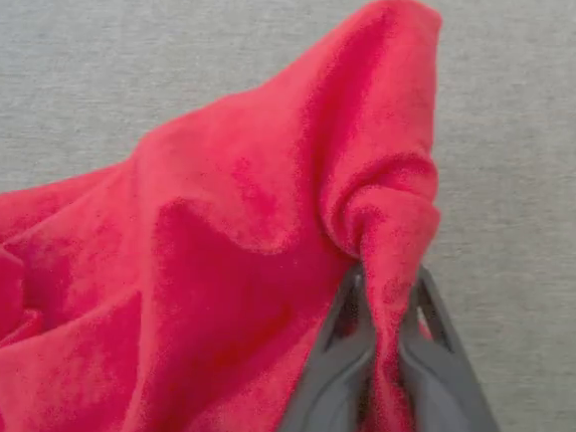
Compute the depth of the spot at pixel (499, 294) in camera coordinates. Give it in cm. approximately 16.7 centimeters
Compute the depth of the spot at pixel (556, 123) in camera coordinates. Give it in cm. approximately 19.3 centimeters
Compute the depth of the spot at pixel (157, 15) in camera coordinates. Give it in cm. approximately 25.4 centimeters
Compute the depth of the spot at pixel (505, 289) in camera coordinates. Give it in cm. approximately 16.8 centimeters
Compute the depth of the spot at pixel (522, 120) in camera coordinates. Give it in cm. approximately 19.5 centimeters
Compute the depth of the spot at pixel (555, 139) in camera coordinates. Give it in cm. approximately 18.9 centimeters
